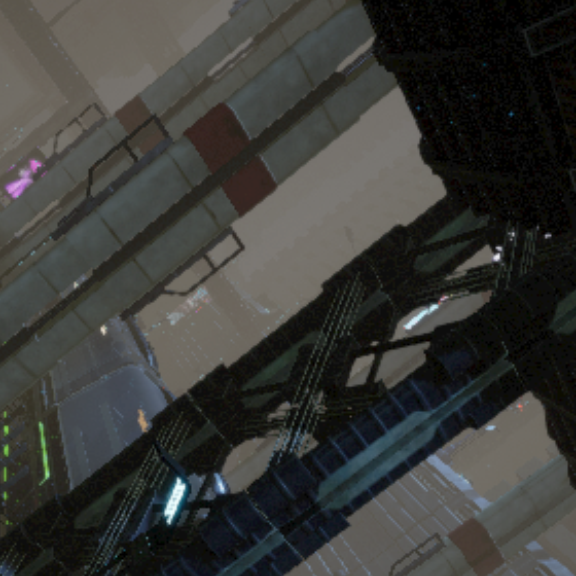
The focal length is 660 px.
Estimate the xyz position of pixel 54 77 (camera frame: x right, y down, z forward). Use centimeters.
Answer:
(-1887, -1618, 5502)

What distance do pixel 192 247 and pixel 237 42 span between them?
40.5 feet

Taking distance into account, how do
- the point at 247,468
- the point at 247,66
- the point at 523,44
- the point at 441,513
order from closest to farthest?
1. the point at 523,44
2. the point at 247,66
3. the point at 247,468
4. the point at 441,513

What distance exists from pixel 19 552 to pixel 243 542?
385 cm

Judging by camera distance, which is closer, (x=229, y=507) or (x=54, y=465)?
(x=229, y=507)

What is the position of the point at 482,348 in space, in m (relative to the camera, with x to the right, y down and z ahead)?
(1.91, 0.68, 6.90)

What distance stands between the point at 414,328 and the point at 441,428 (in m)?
25.4

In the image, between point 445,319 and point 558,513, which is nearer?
point 558,513

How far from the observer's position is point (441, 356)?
685 centimetres

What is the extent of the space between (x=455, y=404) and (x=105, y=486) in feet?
15.6

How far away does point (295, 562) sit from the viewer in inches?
268

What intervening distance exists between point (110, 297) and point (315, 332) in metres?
7.60

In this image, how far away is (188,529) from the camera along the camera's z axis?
7.92 meters

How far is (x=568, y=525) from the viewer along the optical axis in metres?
48.5

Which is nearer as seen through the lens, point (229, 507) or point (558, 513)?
point (229, 507)

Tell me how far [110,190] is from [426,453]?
1032 cm

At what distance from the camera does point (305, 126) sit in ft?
52.6

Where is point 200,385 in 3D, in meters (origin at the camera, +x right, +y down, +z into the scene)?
(-1.21, 1.37, 8.85)

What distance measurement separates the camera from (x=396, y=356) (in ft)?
105

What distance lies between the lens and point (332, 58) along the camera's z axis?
15.9 m

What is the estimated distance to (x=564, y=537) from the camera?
1825 inches

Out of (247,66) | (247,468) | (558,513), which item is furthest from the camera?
(247,468)

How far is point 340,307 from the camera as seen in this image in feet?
29.6
